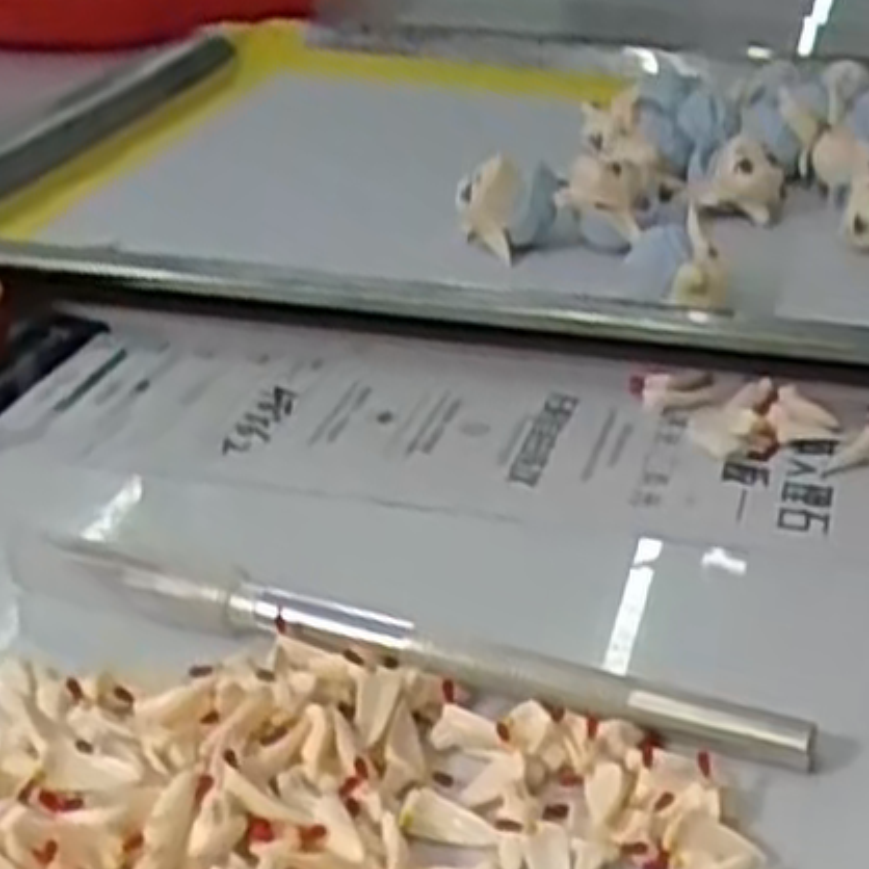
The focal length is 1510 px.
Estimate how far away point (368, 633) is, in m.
0.251
